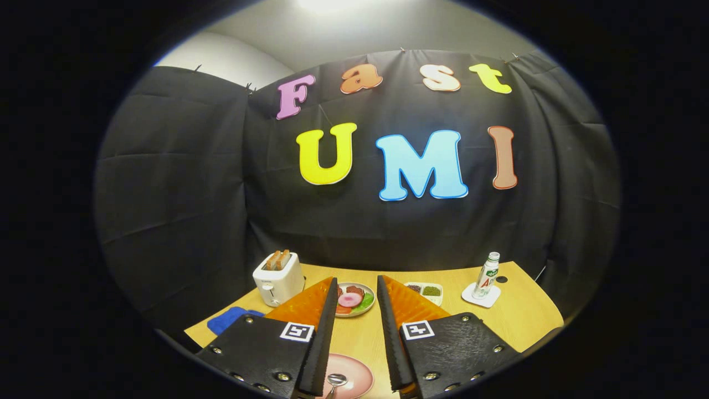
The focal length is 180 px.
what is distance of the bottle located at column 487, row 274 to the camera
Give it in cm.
Looks like 41.2 centimeters.

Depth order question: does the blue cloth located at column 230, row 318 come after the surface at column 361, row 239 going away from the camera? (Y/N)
N

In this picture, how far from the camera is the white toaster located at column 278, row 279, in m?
Roughly 0.436 meters from the viewpoint.

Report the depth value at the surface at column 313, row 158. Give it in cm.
It's roughly 77.7 centimeters from the lens.

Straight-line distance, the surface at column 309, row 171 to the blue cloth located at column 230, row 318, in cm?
~73.0 centimeters

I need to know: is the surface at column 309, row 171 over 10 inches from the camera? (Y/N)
Y

